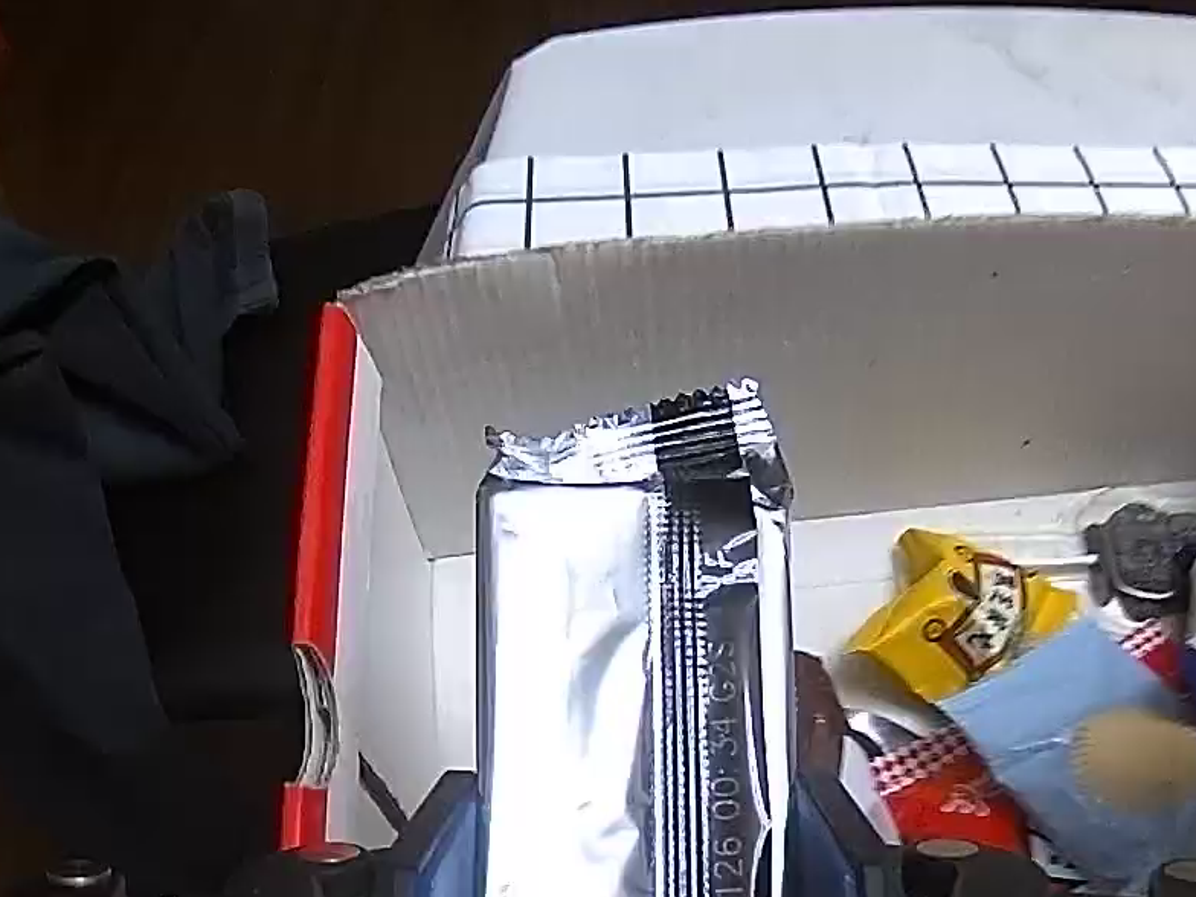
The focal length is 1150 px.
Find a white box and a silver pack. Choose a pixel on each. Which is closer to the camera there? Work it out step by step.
White box: pixel (848, 365), depth ≈ 29.6 cm
Silver pack: pixel (620, 731), depth ≈ 15.0 cm
Compare the depths: 15.0 < 29.6
Closer to the camera: silver pack
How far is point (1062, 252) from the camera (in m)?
0.27
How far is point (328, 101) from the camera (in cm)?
173.4
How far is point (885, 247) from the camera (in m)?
0.27
